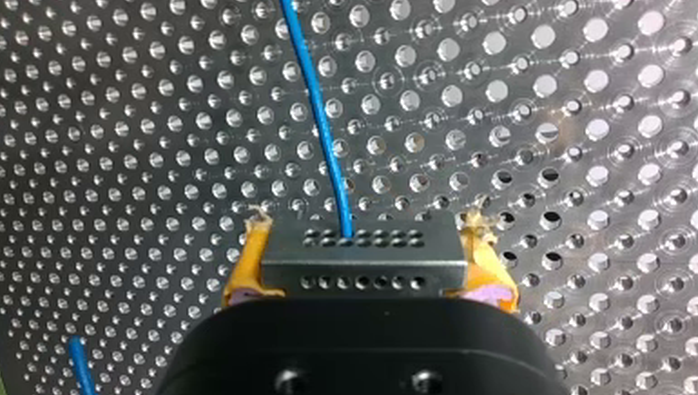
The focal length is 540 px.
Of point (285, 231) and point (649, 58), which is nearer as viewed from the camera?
point (285, 231)

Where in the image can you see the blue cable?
(319, 109)

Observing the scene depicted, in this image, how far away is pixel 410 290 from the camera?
119 millimetres

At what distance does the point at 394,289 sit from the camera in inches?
4.70

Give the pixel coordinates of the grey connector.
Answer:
[359, 252]

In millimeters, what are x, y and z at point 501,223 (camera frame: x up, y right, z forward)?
(-12, 72, 256)

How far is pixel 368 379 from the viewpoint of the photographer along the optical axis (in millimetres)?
72

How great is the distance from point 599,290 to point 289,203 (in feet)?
0.531

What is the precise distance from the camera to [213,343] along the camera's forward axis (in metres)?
0.080

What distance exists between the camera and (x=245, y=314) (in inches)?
3.35

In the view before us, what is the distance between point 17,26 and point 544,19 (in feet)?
1.001

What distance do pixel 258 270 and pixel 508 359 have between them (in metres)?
0.065

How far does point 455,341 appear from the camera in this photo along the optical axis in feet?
0.255

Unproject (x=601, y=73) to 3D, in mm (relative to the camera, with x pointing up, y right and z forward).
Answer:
(50, 102, 220)

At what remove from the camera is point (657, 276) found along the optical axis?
0.236 metres

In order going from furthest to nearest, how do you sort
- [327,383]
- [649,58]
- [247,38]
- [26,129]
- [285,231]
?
1. [26,129]
2. [247,38]
3. [649,58]
4. [285,231]
5. [327,383]

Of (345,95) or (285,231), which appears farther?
(345,95)

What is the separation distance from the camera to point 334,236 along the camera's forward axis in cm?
12.5

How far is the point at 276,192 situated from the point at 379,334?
228 millimetres
